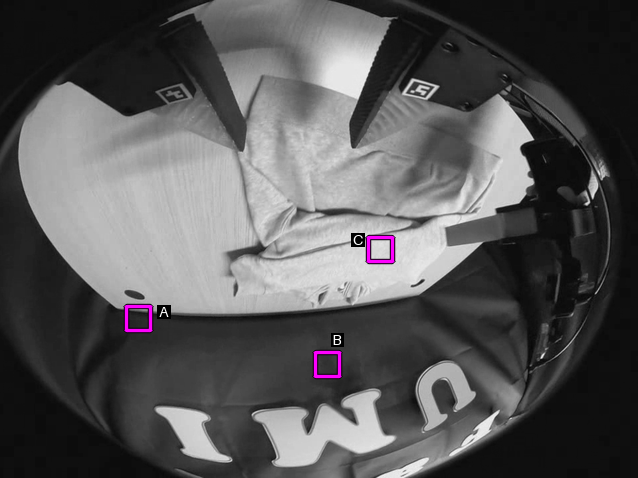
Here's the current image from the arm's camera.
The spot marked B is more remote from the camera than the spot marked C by 18.1 centimetres.
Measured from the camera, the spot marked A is 43.5 centimetres away.
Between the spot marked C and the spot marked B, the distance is 43.0 centimetres.
